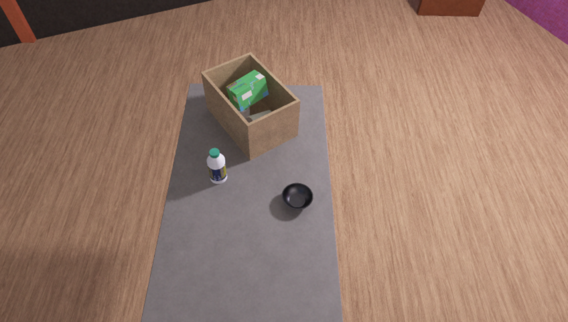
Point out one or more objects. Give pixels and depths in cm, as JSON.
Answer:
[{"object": "bowl", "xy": [297, 196], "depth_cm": 128.5}, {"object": "bottle", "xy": [216, 166], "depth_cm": 124.0}, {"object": "box", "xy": [247, 90], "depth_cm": 135.1}]

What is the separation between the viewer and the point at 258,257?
1160 millimetres

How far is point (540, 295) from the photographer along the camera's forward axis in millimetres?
2056

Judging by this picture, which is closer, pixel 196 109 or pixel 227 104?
pixel 227 104

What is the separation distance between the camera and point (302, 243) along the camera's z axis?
46.84 inches

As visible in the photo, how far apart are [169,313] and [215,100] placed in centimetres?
69.3

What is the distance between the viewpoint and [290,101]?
1353mm

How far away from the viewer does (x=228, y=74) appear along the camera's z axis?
1454mm

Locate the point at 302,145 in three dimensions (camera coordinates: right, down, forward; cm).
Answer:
(6.4, -5.3, 141.7)

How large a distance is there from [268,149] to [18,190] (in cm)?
179.3

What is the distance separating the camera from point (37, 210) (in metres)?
2.28

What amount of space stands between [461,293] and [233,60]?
160.7cm

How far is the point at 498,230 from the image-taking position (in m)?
2.28

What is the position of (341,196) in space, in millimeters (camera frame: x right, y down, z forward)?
(337, 207, 2394)

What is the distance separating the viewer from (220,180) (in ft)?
4.27

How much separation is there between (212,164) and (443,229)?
1.56 meters

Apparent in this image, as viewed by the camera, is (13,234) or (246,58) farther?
(13,234)

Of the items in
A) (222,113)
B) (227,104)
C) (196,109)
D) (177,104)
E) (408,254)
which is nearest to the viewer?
(227,104)
